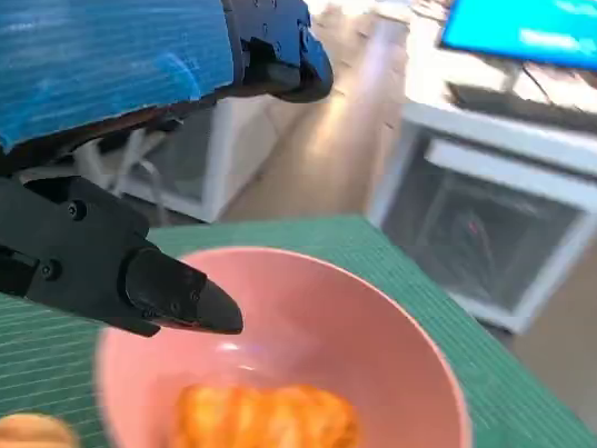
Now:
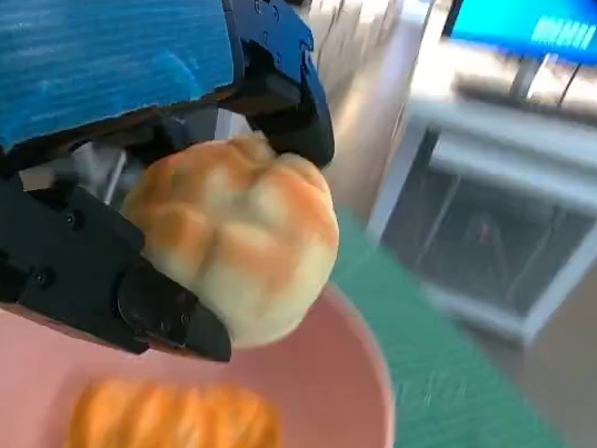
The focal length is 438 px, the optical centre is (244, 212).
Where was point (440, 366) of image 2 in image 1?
[469, 361]
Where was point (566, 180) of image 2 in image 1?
[552, 182]
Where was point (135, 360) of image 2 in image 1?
[208, 366]
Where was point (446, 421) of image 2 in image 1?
[482, 411]
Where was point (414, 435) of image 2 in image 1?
hidden
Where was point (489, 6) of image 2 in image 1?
[477, 17]
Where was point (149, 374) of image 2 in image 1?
[222, 378]
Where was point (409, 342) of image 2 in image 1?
[439, 340]
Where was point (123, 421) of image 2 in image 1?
[224, 422]
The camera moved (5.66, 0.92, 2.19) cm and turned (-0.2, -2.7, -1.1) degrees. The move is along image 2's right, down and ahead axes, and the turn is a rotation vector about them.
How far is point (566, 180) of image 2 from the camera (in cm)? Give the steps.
In image 1: (552, 182)
Lens distortion: small
Without the rotation = (552, 182) rotated by (0.2, 2.7, 1.1) degrees = (585, 186)
Shift in x = 585 - 566 = 19 px
Pixels from centre = 585 - 244 = 341 px
Depth = (focal length * move right - pixels from centre * move ahead) / shift = (438 * 5.66 - 341 * 2.19) / 19 = (2479.08 - 746.79) / 19 = 1732.29 / 19 = 91.2 cm
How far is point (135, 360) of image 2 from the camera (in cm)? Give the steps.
In image 1: (208, 366)
Lens distortion: small
Without the rotation = (208, 366) rotated by (0.2, 2.7, 1.1) degrees = (226, 363)
Shift in x = 226 - 135 = 91 px
Pixels from centre = 226 - 244 = -18 px
Depth = (focal length * move right - pixels from centre * move ahead) / shift = (438 * 5.66 - (-18) * 2.19) / 91 = (2479.08 - (-39.42)) / 91 = 2518.5 / 91 = 27.7 cm
